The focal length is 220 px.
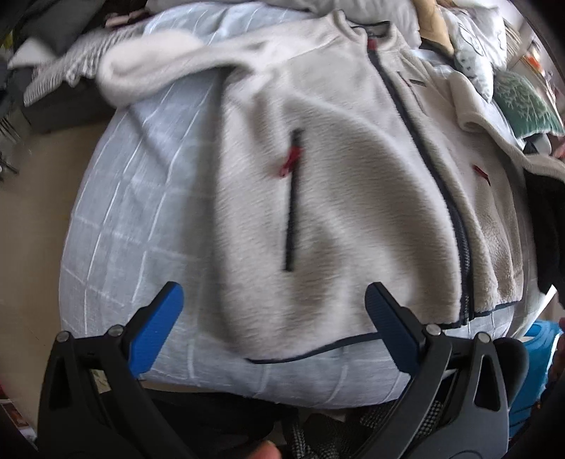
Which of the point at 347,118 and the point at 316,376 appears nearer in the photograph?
the point at 316,376

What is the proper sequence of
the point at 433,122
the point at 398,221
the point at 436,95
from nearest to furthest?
the point at 398,221 → the point at 433,122 → the point at 436,95

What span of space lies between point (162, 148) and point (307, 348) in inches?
9.96

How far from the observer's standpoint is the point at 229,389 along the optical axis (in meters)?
0.154

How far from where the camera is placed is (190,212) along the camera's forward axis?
0.199 meters

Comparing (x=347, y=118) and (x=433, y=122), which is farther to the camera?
(x=433, y=122)

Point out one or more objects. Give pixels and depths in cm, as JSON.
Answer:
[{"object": "cream fleece jacket", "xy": [346, 197], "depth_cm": 19.4}, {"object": "pale blue checked cover", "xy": [127, 197], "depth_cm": 19.8}]

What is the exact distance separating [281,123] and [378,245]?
160mm

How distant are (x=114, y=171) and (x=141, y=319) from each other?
0.728 ft

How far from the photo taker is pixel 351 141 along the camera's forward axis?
0.658 feet

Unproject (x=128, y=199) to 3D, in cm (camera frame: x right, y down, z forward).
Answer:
(-15.7, -2.8, 19.8)

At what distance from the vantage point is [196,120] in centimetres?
23.8

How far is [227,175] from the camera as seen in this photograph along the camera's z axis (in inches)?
7.62

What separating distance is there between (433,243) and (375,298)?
0.121 metres

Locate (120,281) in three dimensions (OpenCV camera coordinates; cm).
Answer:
(-15.0, 5.5, 17.0)

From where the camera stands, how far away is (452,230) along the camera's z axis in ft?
0.562

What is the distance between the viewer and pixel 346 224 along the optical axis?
184 mm

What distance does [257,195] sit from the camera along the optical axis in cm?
19.1
